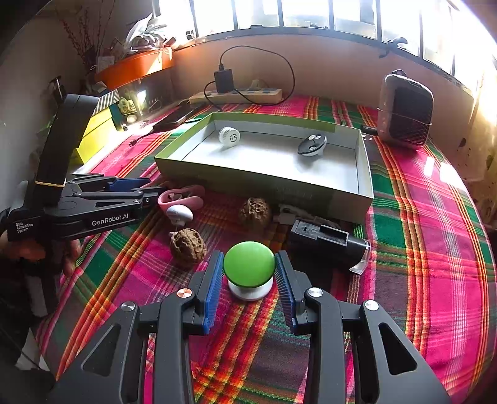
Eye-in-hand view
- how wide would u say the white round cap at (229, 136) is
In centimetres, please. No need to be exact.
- Roughly 3 centimetres.
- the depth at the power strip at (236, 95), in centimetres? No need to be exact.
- Roughly 42 centimetres.
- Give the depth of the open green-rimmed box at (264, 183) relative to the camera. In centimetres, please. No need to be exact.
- Maybe 17 centimetres.
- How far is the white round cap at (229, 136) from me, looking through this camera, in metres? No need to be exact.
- Somewhere near 0.26 metres.
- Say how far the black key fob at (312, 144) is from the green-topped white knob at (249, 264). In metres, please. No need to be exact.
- Looks like 0.18 metres.
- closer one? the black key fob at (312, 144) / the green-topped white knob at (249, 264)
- Looks like the green-topped white knob.
